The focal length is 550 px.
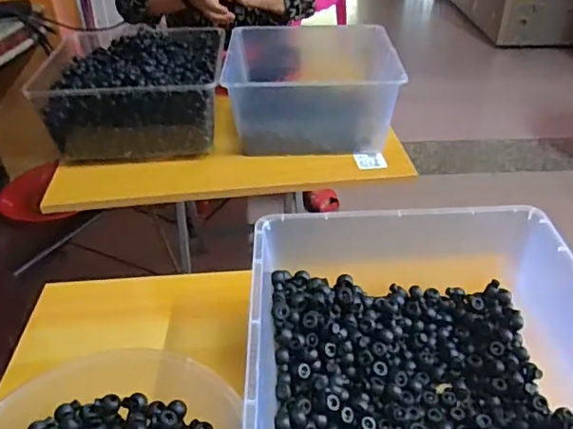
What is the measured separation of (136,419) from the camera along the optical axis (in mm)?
490

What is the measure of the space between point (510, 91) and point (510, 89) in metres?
0.01

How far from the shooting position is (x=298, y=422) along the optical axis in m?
0.47

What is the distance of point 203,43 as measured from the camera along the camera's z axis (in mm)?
1007

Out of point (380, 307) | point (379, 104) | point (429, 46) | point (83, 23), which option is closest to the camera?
point (380, 307)

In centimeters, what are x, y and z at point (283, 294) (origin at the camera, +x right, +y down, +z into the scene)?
(-0.3, 8.1, 55.9)

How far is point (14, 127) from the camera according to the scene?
1593 mm

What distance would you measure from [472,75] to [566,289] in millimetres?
2129

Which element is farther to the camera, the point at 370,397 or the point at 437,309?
the point at 437,309

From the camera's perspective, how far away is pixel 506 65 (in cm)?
231.2

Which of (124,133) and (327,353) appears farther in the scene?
(124,133)

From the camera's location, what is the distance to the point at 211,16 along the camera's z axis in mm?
1169

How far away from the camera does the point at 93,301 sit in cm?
69.1

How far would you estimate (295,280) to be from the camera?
22.78 inches

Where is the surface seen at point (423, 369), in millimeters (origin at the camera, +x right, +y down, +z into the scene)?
(140, 158, 556)

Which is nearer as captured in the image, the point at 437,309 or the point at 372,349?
the point at 372,349

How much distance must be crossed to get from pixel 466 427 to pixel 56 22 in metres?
1.33

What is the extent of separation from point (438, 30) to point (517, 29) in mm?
480

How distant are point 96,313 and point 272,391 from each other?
0.985ft

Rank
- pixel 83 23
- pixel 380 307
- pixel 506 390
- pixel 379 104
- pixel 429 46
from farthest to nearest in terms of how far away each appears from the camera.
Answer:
pixel 429 46 > pixel 83 23 > pixel 379 104 > pixel 380 307 > pixel 506 390

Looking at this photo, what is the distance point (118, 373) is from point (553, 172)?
1467 millimetres

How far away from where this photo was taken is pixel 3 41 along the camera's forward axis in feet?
4.00

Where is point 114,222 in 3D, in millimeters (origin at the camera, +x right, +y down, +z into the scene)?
(-471, 22, 1538)
